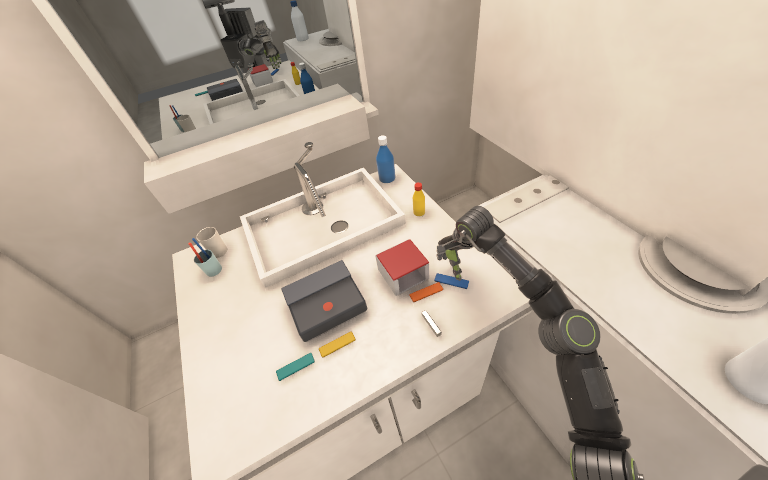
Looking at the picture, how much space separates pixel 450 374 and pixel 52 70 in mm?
1702

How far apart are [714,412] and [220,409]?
1.117 m

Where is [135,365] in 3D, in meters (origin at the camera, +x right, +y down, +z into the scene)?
(-1.409, 0.712, 1.868)

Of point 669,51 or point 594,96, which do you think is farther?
point 594,96

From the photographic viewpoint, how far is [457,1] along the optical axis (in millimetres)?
1625

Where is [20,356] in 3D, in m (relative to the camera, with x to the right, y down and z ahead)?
(-1.392, 0.446, 1.262)

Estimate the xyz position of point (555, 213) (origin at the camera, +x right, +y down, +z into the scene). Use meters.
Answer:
(0.592, -0.092, 1.138)

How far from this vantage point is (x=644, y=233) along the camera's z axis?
1.025 metres

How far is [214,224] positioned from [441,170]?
1.486 metres

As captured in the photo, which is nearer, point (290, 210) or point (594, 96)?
point (594, 96)

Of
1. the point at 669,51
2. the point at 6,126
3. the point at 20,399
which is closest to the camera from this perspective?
the point at 669,51

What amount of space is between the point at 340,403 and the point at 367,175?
0.843 m

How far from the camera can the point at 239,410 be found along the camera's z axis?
81.0 cm

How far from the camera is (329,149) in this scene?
1534mm

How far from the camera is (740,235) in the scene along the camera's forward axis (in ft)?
2.652

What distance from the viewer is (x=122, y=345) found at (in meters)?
1.878

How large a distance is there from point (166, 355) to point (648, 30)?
247.7cm

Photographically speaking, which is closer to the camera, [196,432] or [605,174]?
[196,432]

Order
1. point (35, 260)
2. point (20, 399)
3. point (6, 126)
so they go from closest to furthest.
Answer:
point (20, 399), point (6, 126), point (35, 260)

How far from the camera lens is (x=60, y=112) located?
1197mm

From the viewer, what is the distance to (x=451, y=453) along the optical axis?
1.425 metres

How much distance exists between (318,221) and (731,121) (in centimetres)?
115.7

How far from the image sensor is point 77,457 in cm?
116.0
